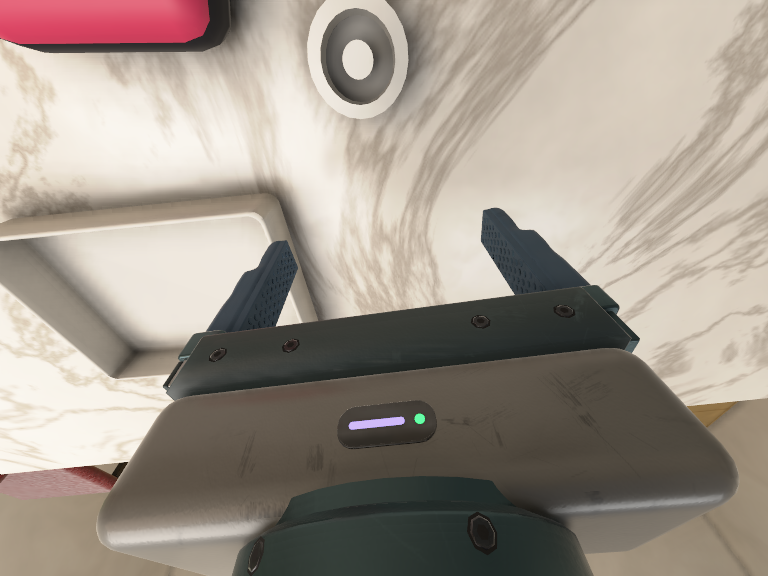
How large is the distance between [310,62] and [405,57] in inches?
2.23

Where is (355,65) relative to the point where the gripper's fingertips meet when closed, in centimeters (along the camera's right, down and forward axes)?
(-1.7, -10.3, 0.1)

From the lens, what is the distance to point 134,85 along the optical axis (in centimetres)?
18.9

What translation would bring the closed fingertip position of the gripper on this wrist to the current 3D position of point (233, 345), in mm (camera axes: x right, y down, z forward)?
(-43, 44, -84)

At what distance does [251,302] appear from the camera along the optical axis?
0.116 m

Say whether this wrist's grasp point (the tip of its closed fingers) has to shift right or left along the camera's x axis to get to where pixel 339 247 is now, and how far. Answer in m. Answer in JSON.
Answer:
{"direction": "left", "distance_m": 0.044}

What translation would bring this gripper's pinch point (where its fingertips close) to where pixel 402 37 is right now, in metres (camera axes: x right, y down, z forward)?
(0.010, -0.116, -0.002)

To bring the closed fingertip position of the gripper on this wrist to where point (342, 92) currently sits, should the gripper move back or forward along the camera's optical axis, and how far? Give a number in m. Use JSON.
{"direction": "forward", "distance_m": 0.029}

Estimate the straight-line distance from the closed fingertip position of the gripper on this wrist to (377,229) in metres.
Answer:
0.102

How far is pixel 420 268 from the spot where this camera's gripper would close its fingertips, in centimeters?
13.3

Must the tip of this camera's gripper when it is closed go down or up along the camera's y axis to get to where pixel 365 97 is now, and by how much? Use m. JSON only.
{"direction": "up", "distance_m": 0.105}

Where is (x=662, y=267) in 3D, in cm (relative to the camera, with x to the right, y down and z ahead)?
(29.9, -2.2, 29.7)

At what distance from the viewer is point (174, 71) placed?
18.5 centimetres

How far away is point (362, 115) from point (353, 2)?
5.2 cm

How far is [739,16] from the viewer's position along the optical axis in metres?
0.177

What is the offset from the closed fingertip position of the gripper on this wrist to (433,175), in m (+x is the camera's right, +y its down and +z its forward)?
(0.041, -0.066, 0.070)

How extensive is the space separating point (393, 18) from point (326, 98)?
0.056 m

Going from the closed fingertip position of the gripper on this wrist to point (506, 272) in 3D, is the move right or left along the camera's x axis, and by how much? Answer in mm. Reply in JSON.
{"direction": "right", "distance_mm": 57}

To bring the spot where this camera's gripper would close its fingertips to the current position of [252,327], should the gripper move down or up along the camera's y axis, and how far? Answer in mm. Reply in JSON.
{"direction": "down", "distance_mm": 44}

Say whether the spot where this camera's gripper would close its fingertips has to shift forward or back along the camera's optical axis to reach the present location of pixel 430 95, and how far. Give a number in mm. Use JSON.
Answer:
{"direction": "forward", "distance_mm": 36}
